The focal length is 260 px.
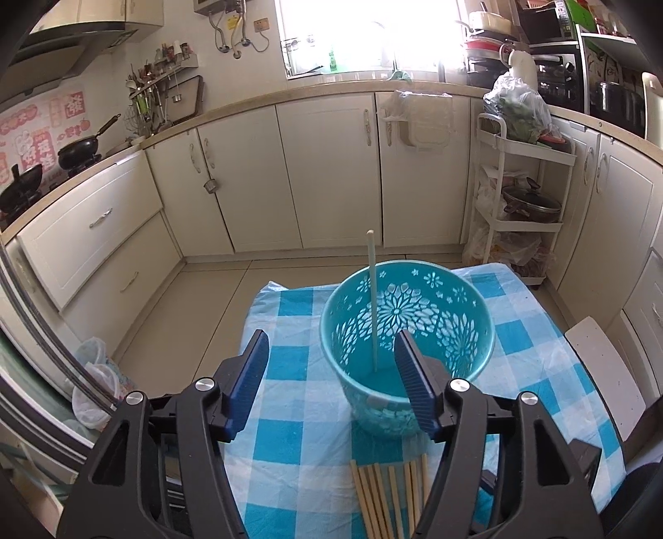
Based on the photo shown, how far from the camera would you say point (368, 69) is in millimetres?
1087

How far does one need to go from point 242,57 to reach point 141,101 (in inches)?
28.05

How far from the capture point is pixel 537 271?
2.677ft

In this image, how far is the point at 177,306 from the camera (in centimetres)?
108.0

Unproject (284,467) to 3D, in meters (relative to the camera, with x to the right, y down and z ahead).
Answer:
(-0.048, 0.214, 0.211)

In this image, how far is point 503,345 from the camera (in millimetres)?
288

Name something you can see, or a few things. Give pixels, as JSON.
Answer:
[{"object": "teal basket", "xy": [408, 332]}]

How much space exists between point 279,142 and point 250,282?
0.642 metres

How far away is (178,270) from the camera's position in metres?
1.286

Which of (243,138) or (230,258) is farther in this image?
(230,258)

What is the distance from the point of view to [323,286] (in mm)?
425

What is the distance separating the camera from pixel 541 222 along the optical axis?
66.5 centimetres

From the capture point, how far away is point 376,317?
241 millimetres

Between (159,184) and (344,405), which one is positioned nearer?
(344,405)

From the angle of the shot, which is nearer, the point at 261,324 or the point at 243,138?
the point at 261,324

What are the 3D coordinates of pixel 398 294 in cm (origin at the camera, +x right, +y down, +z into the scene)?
(6.6, 2.4, 23.7)

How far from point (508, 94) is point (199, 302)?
57.79 inches

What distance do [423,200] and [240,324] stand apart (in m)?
0.892
